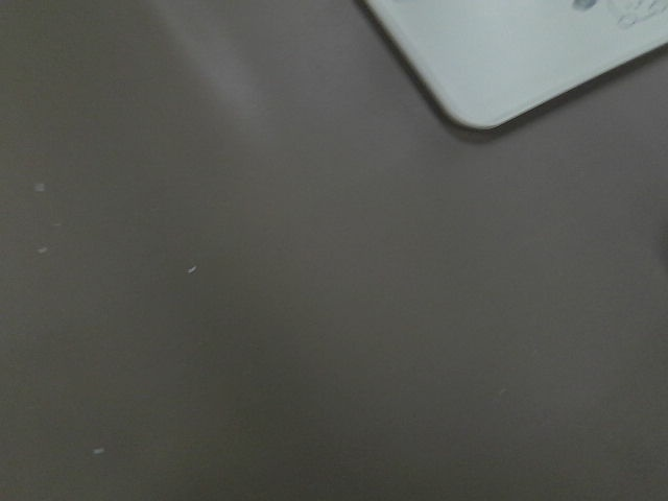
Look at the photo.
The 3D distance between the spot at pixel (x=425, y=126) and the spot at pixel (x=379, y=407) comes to 206 mm.
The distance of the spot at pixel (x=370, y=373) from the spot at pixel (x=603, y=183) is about 220 mm.
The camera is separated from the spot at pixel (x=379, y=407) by 297 mm.
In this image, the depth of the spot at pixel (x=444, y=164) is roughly 355 mm.
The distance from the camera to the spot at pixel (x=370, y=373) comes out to 303 mm.
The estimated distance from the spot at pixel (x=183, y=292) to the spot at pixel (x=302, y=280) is 78 mm.
